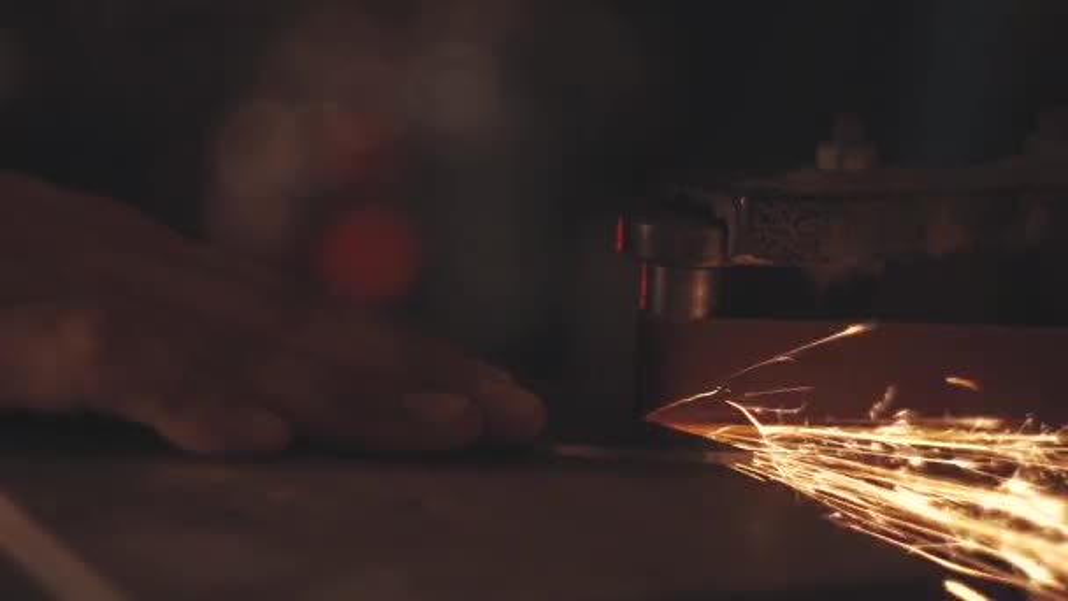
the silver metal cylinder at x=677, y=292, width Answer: About 2.2 cm, judging by the image.
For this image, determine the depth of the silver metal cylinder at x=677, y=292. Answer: Maybe 67.0 cm.
